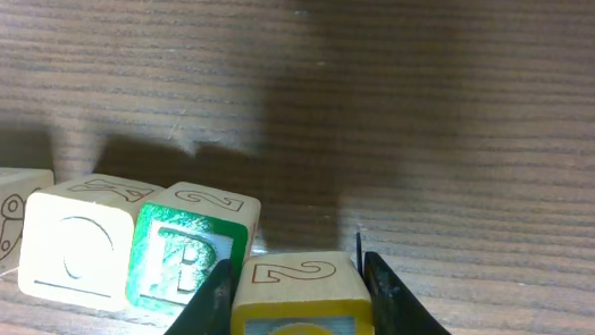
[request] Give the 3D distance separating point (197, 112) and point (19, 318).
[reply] approx. 103 mm
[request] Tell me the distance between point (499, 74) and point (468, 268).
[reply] approx. 67 mm
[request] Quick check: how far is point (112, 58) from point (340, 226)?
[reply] approx. 96 mm
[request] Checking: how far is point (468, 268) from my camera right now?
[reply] approx. 131 mm
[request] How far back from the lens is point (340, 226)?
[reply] approx. 129 mm
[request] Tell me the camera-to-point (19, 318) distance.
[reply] approx. 136 mm
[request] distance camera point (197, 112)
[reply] approx. 124 mm
